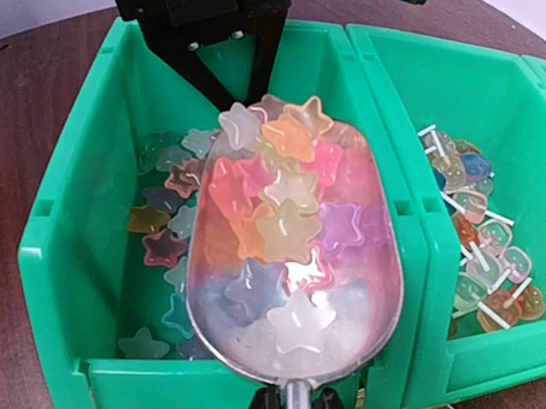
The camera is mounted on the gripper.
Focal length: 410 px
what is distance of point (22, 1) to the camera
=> around 0.399m
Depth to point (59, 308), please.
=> around 0.111m
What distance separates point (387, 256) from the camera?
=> around 0.109m
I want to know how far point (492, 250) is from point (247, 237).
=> around 0.152m
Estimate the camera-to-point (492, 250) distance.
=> around 0.200m
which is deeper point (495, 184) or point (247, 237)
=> point (495, 184)
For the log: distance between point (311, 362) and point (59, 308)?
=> around 0.077m
